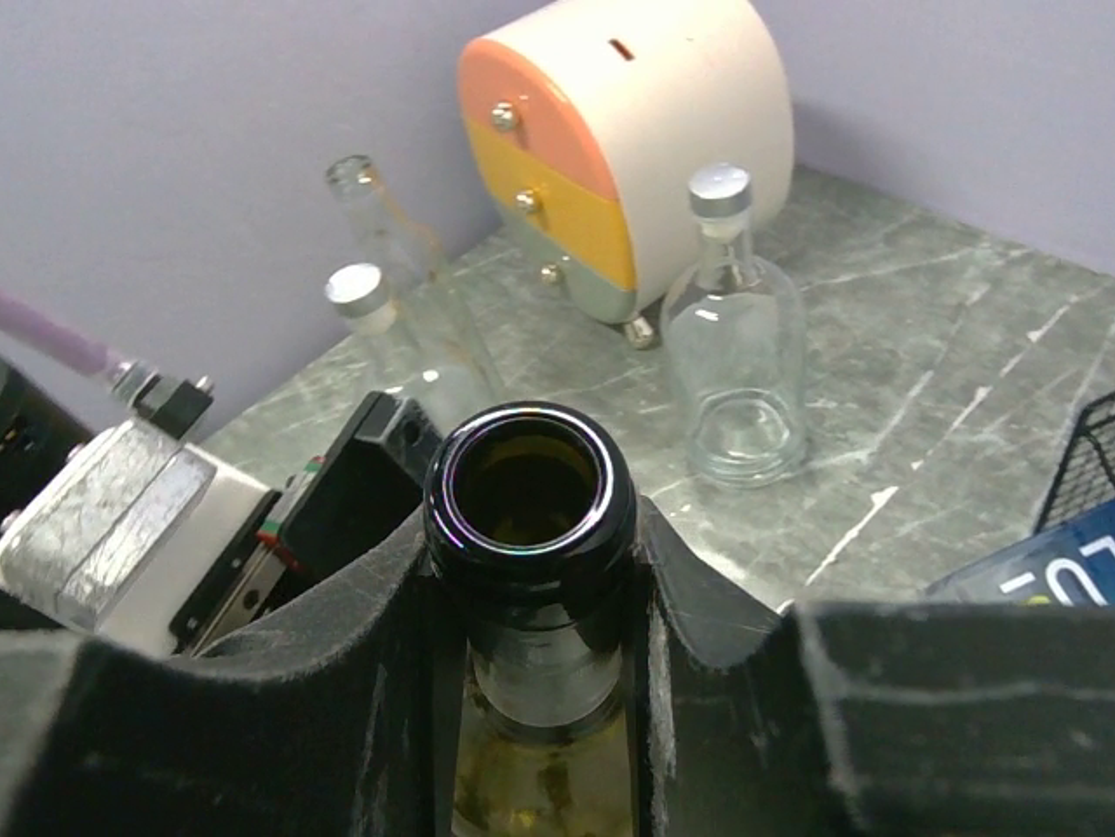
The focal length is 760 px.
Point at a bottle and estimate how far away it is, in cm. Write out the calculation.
Position in the image: (734, 306)
Edge pixels: (662, 325), (805, 325)
Size in the image = 805 − 662 = 143 px
Real size ≈ 8.8 cm
Depth = focal length × real size ÷ size in the image = 760 × 8.8 ÷ 143 = 46.8 cm
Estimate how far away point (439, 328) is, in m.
0.520
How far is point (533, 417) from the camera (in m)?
0.106
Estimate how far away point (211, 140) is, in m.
0.627
